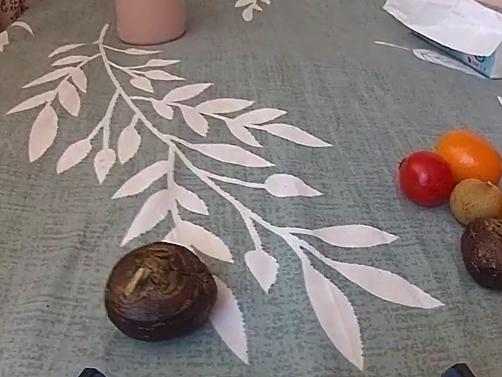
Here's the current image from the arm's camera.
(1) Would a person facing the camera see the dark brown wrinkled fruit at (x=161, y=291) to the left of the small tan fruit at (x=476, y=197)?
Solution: no
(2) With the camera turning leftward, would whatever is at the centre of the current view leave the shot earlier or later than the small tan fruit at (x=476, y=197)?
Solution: later
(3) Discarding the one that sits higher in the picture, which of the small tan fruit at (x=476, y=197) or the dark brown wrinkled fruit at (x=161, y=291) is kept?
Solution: the dark brown wrinkled fruit
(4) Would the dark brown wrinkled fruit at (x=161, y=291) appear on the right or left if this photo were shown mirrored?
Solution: right
